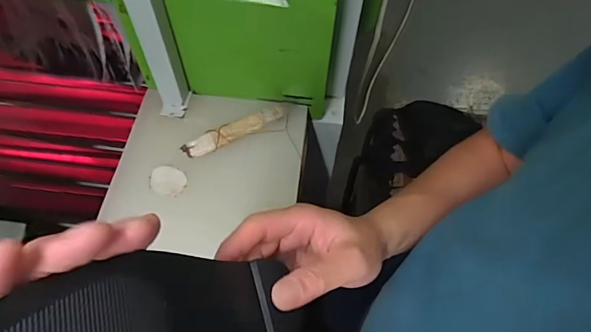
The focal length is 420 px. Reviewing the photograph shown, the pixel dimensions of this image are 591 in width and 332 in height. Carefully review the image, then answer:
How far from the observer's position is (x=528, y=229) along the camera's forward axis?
272mm

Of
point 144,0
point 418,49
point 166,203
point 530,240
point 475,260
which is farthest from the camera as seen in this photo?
point 418,49

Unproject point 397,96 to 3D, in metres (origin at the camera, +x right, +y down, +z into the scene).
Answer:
(0.425, -0.288, 1.763)

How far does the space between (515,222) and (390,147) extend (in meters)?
0.591

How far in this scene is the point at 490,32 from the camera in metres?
1.766

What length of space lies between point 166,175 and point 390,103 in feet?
4.466

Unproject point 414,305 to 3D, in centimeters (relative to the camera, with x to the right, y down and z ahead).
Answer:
(9.9, 11.6, 35.2)

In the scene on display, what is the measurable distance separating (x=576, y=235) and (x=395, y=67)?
1.544m

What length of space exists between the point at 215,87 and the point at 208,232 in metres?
0.206

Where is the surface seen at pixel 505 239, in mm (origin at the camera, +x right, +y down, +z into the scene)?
(142, 50, 288)

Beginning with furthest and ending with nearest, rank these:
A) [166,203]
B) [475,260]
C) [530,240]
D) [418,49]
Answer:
1. [418,49]
2. [166,203]
3. [475,260]
4. [530,240]

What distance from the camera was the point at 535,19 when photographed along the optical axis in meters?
1.802

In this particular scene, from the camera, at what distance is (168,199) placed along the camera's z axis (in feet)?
1.742

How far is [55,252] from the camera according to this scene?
6.50 inches

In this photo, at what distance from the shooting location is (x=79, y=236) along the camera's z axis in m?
0.168

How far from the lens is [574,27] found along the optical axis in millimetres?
1847

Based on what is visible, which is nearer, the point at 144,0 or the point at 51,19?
the point at 144,0

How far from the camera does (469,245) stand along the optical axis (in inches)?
12.69

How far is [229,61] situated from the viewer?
564 millimetres

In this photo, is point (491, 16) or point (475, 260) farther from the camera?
point (491, 16)

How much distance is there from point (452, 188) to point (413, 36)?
4.523ft

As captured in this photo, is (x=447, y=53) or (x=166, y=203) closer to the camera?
(x=166, y=203)

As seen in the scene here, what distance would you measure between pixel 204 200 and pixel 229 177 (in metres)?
0.044
